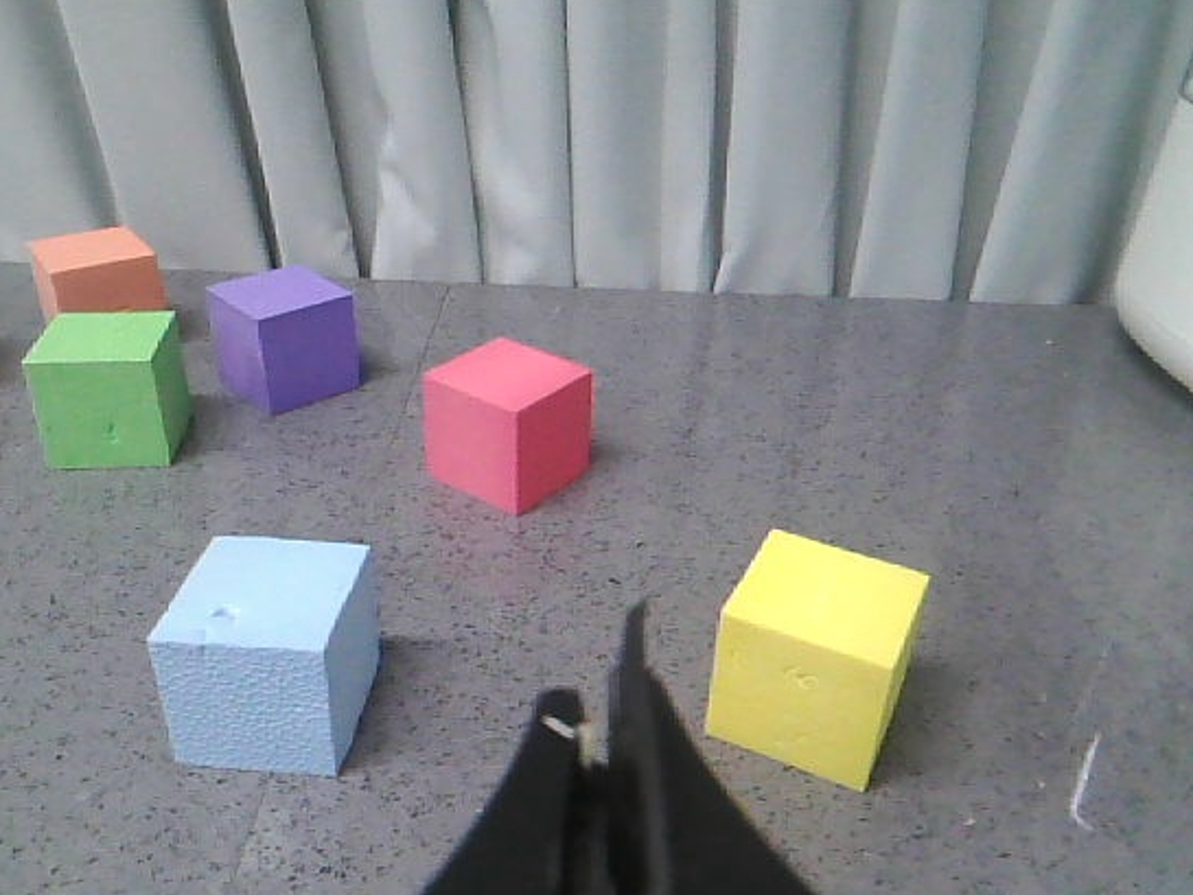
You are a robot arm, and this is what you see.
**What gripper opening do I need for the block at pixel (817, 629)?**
2.5 in

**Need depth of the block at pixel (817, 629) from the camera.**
14.7 in

